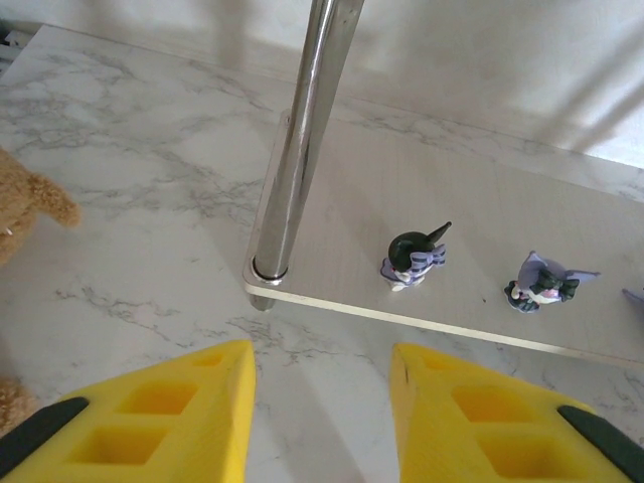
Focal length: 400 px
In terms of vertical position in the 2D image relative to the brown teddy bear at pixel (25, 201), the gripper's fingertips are further down.
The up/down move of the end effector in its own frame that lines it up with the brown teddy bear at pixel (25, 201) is 2 inches down.
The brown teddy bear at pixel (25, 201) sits 12 inches from the gripper's fingertips.
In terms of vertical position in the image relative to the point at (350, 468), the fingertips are further up.
